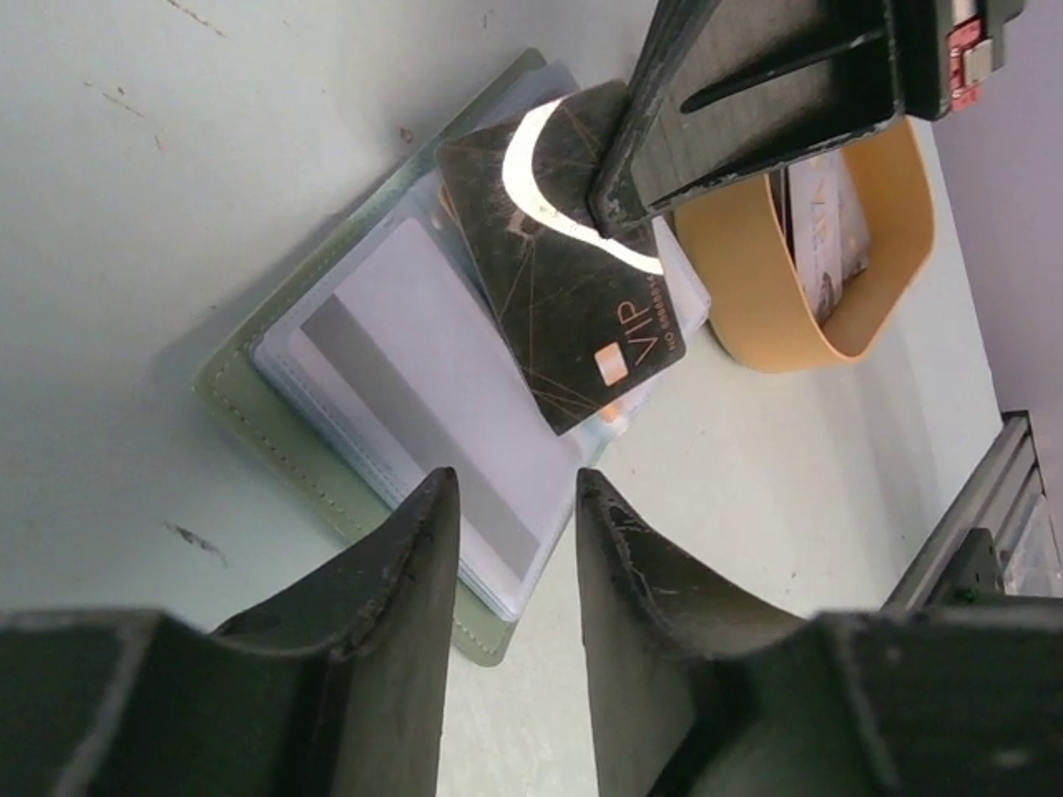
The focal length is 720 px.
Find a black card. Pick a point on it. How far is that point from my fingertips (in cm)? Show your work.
Where the fingertips would meet: at (516, 486), depth ≈ 14.9 cm
Black card: at (575, 283), depth ≈ 20.0 cm
Forward = object depth − fingertip depth = 20.0 − 14.9 = 5.1 cm
Right of the fingertips ≈ 1.6 cm
Down from the fingertips ≈ -5.1 cm
Total distance = √(forward² + right² + down²) = √(5.1² + 1.6² + (-5.1)²) = 7.4 cm
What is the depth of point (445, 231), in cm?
18.4
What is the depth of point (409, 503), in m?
0.122
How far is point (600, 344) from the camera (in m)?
0.208
